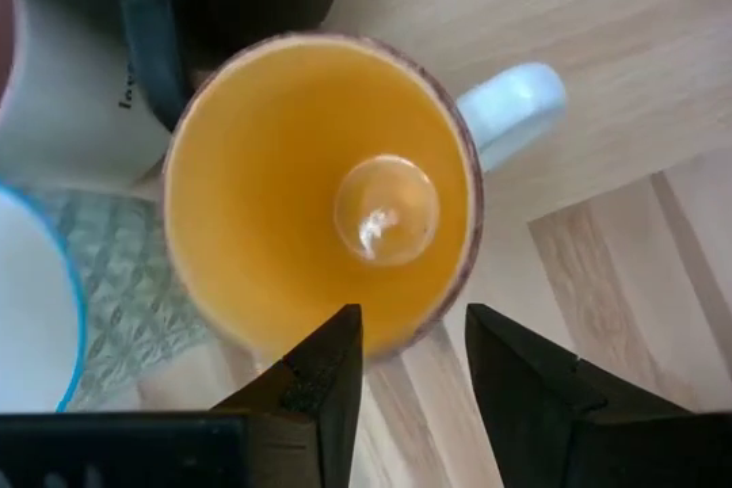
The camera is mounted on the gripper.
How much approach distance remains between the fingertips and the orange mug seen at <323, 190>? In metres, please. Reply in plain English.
The orange mug seen at <323, 190>: 0.060 meters.
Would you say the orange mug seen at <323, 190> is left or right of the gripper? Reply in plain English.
The orange mug seen at <323, 190>? left.
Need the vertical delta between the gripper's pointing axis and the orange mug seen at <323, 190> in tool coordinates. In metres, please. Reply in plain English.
Moving 0.020 meters up aligns it.
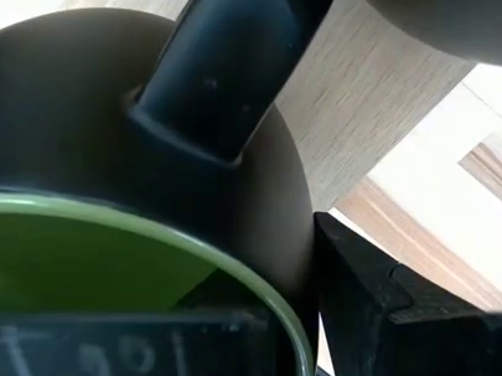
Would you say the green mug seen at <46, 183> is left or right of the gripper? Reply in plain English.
The green mug seen at <46, 183>? left.
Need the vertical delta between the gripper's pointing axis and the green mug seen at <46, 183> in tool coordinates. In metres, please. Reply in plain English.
Moving 0.034 meters up aligns it.
